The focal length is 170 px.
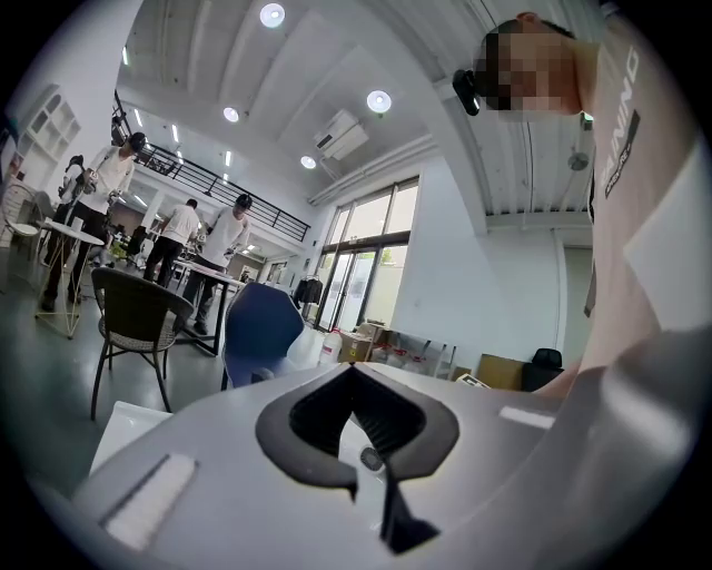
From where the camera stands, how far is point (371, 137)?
3.680 m

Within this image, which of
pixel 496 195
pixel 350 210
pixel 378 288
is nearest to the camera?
pixel 496 195

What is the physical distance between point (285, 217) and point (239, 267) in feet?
10.690

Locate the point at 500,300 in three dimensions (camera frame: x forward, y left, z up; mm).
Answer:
(1762, -1892, -223)

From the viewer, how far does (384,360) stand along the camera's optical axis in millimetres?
2037

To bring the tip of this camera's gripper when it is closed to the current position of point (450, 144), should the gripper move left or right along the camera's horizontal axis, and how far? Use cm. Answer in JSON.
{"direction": "right", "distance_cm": 82.2}

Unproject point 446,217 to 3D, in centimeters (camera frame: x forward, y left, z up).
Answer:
(259.9, -162.0, 113.5)

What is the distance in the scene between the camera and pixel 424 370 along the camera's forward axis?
169.7 centimetres

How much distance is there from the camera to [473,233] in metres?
2.220

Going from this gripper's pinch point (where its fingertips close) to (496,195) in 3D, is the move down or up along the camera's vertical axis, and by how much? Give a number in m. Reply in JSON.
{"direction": "up", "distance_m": 1.184}

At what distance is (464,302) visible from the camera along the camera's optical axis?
6.863 ft

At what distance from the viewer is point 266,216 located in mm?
5007

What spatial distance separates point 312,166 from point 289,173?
1.168m

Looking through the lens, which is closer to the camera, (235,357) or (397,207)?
(235,357)

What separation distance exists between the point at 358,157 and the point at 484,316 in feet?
17.122

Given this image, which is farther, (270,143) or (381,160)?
(270,143)

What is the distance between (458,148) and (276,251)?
6355mm

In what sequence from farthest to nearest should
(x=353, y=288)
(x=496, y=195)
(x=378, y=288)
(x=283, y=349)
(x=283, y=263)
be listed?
1. (x=283, y=263)
2. (x=353, y=288)
3. (x=378, y=288)
4. (x=496, y=195)
5. (x=283, y=349)

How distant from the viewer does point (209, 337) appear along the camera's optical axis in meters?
1.519

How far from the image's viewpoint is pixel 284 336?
923 mm

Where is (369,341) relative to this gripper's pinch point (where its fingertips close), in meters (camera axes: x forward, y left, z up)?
(2.221, -0.228, -0.787)

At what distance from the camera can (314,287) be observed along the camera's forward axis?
15.290 ft

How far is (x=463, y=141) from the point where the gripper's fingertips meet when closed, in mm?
1925

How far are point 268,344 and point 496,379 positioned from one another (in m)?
2.418

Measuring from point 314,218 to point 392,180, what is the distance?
10.543 feet

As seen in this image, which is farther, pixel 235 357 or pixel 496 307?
pixel 496 307

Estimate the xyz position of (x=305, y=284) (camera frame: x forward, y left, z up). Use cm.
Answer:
(469.6, 137.4, -4.7)
